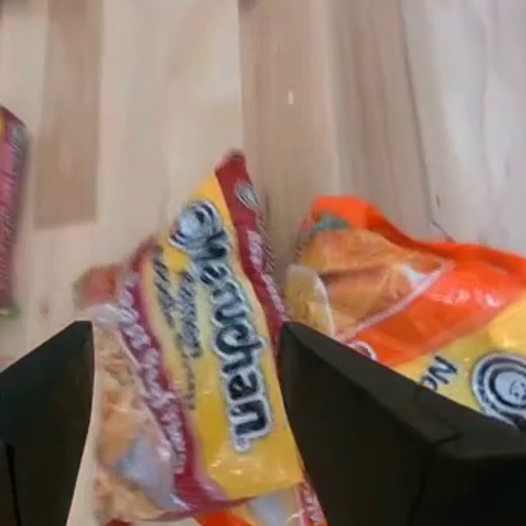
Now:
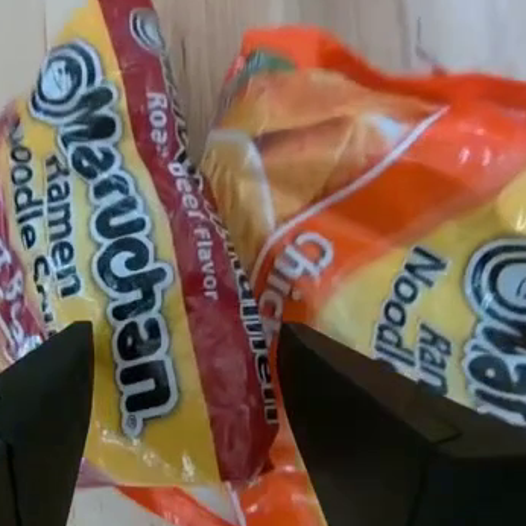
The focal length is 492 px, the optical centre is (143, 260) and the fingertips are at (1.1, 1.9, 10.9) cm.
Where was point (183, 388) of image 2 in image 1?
[275, 418]
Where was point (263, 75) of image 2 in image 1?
[327, 230]
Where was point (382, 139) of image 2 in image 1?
[409, 281]
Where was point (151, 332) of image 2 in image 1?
[252, 381]
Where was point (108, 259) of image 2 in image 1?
[222, 335]
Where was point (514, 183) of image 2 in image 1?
[500, 317]
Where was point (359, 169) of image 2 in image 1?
[393, 300]
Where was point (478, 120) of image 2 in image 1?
[474, 274]
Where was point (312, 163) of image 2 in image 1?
[361, 294]
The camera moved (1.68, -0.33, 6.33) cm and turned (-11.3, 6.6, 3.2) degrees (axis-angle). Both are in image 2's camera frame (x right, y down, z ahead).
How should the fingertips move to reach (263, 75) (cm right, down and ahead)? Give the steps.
Same point in image 1: (327, 230)
Lens distortion: small
Without the rotation = (327, 230) rotated by (11.3, -6.6, -3.2) degrees = (265, 124)
Disparity in y = 124 - 75 = 49 px
Pixels from centre = 124 - 260 = -136 px
Depth = (focal length * move down - pixels from centre * move ahead) / disparity = (492 * (-0.33) - (-136) * 6.33) / 49 = (-162.36 - (-860.88)) / 49 = 698.52 / 49 = 14.3 cm
Right of the camera = (x - centre x) * depth / focal length = (263 - 143) * 14.3 / 492 = 3.5 cm
Down from the camera = (y - centre y) * depth / focal length = (75 - 260) * 14.3 / 492 = -5.4 cm
Offset = (right, down, depth) - fingertips = (3.5, -5.4, 14.3) - (1.1, 1.9, 10.9) = (2.4, -7.3, 3.4) cm
Between the fingers? no
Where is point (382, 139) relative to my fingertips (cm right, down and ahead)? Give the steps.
Same point in image 1: (409, 281)
Lens distortion: small
Without the rotation = (409, 281) rotated by (11.3, -6.6, -3.2) degrees = (341, 172)
Disparity in x = 341 - 382 = -41 px
Pixels from centre = 341 - 143 = 198 px
Depth = (focal length * move right - pixels from centre * move ahead) / disparity = (492 * 1.68 - 198 * 6.33) / (-41) = (826.56 - 1253.34) / (-41) = -426.78 / (-41) = 10.4 cm
Right of the camera = (x - centre x) * depth / focal length = (382 - 143) * 10.4 / 492 = 5.1 cm
Down from the camera = (y - centre y) * depth / focal length = (139 - 260) * 10.4 / 492 = -2.6 cm
Offset = (right, down, depth) - fingertips = (5.1, -2.6, 10.4) - (1.1, 1.9, 10.9) = (4.0, -4.5, -0.5) cm
Between the fingers? no
